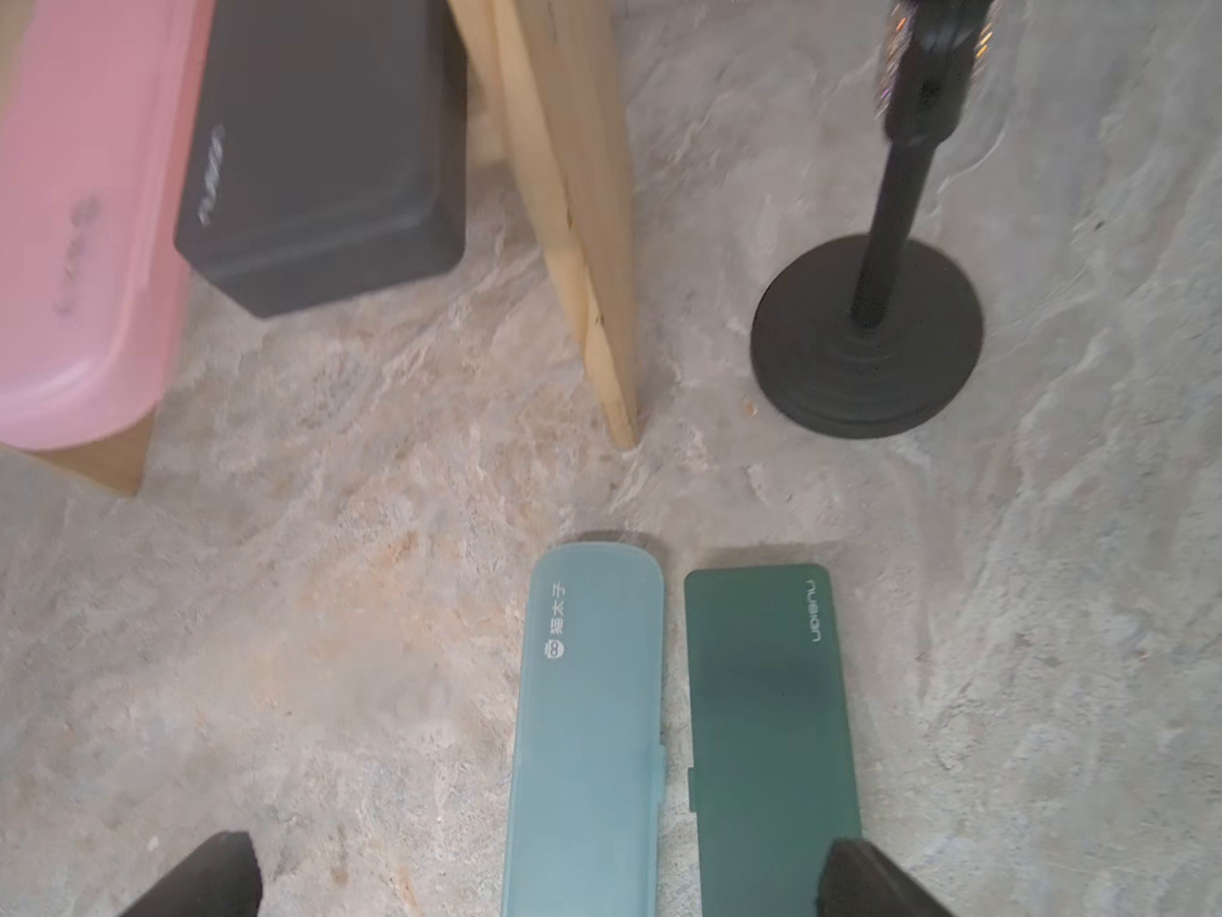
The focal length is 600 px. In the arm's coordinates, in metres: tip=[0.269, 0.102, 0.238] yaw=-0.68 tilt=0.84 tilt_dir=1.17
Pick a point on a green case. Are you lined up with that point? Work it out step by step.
Green case: pixel (770, 728)
Going straight down, the gripper lands at: (672, 785)
Offset right in the picture: about 0.049 m
Offset up in the picture: about 0.025 m
Picture right, in the arm's axes = (cos(yaw), sin(yaw)) = (cos(-0.68), sin(-0.68)) = (0.778, -0.629)
Picture up, in the arm's axes = (-sin(yaw), cos(yaw)) = (0.629, 0.778)
Move = offset right * picture right + offset up * picture up = 0.049 * (0.778, -0.629) + 0.025 * (0.629, 0.778) = (0.054, -0.011) m
New position = tip + move = (0.269, 0.102) + (0.054, -0.011) = (0.323, 0.091) m
Distance to move = sqrt(0.054^2 + (-0.011)^2) = 0.055 m
Lined up (within 0.02 m)? 0.055 >= 0.02, so no
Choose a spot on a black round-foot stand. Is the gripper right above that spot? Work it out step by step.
Black round-foot stand: pixel (859, 382)
Going straight down, the gripper lands at: (672, 785)
Offset right in the picture: about 0.111 m
Offset up in the picture: about 0.187 m
Picture right, in the arm's axes = (cos(yaw), sin(yaw)) = (cos(-0.68), sin(-0.68)) = (0.778, -0.629)
Picture up, in the arm's axes = (-sin(yaw), cos(yaw)) = (0.629, 0.778)
Move = offset right * picture right + offset up * picture up = 0.111 * (0.778, -0.629) + 0.187 * (0.629, 0.778) = (0.204, 0.076) m
New position = tip + move = (0.269, 0.102) + (0.204, 0.076) = (0.473, 0.178) m
Distance to move = sqrt(0.204^2 + 0.076^2) = 0.218 m
Lined up (within 0.02 m)? 0.218 >= 0.02, so no
